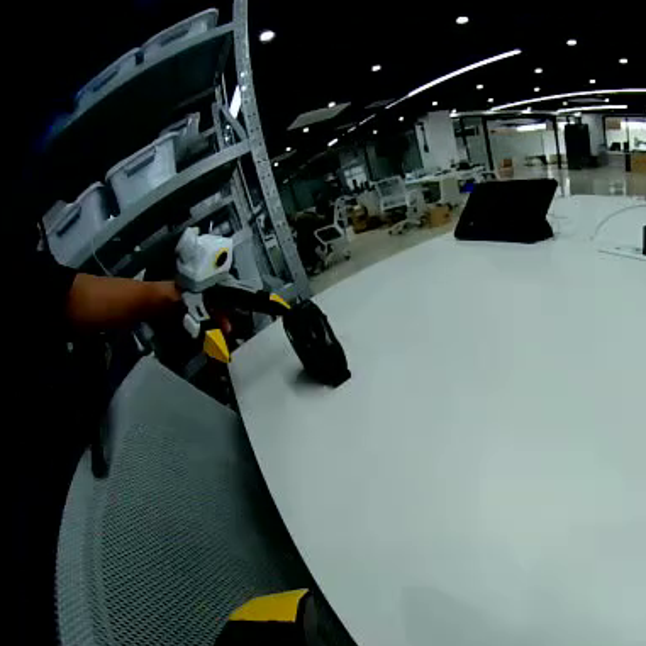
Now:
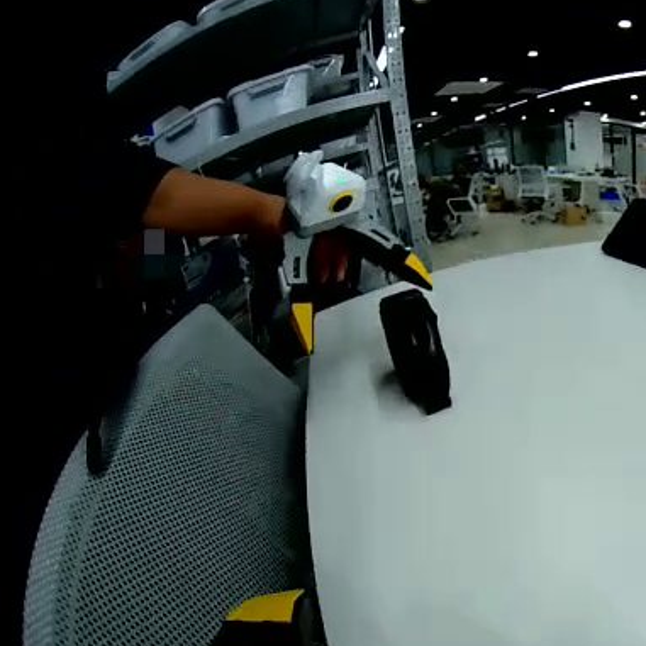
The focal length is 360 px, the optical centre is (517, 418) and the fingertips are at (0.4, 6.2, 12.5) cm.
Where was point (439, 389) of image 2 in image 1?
[340, 366]
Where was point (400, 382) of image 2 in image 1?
[308, 372]
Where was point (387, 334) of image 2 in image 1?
[291, 340]
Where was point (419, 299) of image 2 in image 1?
[311, 305]
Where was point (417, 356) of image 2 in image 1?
[318, 348]
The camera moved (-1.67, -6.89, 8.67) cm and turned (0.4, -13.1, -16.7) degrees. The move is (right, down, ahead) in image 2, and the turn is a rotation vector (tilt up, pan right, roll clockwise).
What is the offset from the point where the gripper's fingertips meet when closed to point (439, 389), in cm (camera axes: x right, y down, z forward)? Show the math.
Match in image 1: (340, 366)
Lens distortion: too large to triangulate
Depth ≈ 29.8 cm
Right of the camera = (x − centre x) × depth ÷ focal length = (439 − 517) × 29.8 ÷ 360 = -6.5 cm
Down from the camera = (y − centre y) × depth ÷ focal length = (389 − 418) × 29.8 ÷ 360 = -2.4 cm
From the fingertips = (right, down, depth) − fingertips = (-6.5, -2.4, 29.8) − (0.4, 6.2, 12.5) = (-6.9, -8.6, 17.3) cm
Would closing now pinch that exact spot? no
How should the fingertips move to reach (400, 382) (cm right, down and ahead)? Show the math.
Match in image 1: (308, 372)
Lens distortion: too large to triangulate
Depth ≈ 31.5 cm
Right of the camera ≈ -10.6 cm
Down from the camera ≈ -3.3 cm
From the fingertips = (right, down, depth) − fingertips = (-10.6, -3.3, 31.5) − (0.4, 6.2, 12.5) = (-11.0, -9.5, 19.0) cm
Would closing now pinch that exact spot? no
